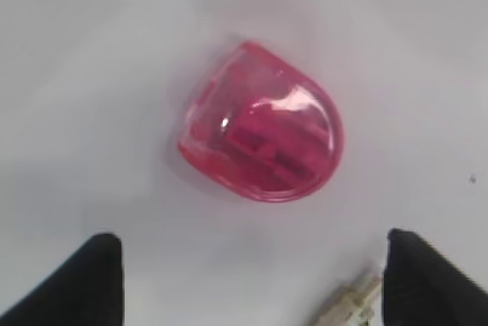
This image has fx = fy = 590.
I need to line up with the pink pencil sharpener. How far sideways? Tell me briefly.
That's 0.2 cm right.

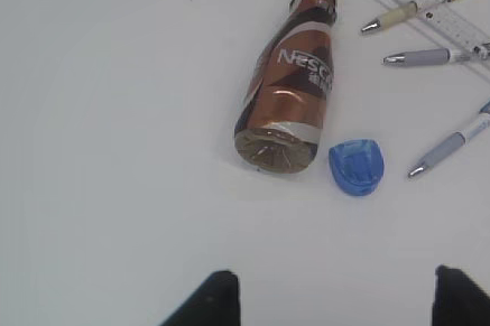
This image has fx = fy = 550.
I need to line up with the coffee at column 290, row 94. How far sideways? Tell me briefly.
That's 2.8 cm left.

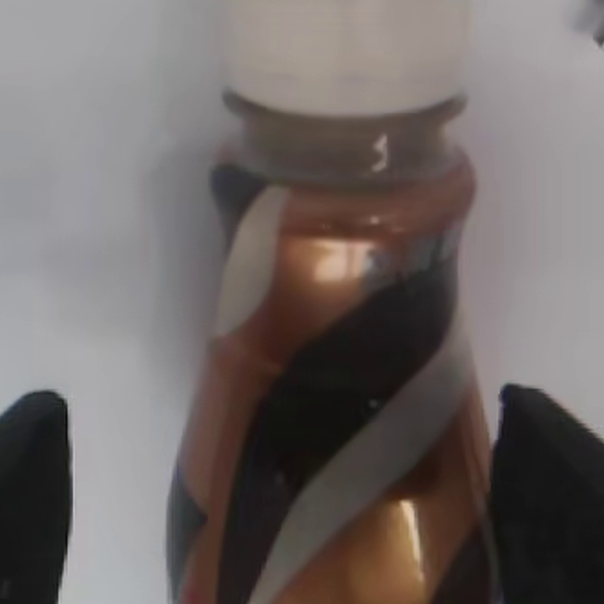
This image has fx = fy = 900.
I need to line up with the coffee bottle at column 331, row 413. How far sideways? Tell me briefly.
That's 0.6 cm right.

